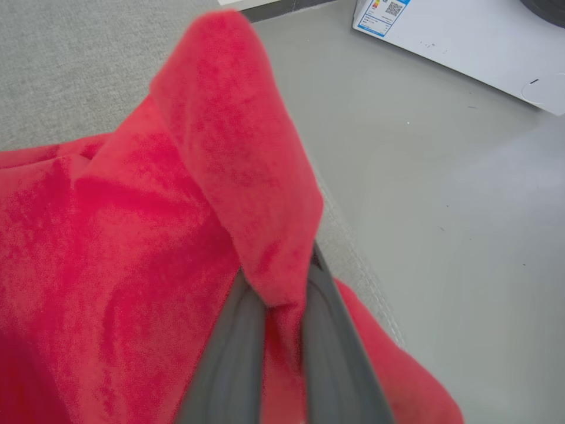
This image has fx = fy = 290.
The z-distance from the camera to the surface at <43, 19> is 0.167 m.
From the lens, the surface at <144, 29> is about 0.184 m away.
A straight line from the surface at <160, 25> to the surface at <43, 19> would be 0.070 m long.
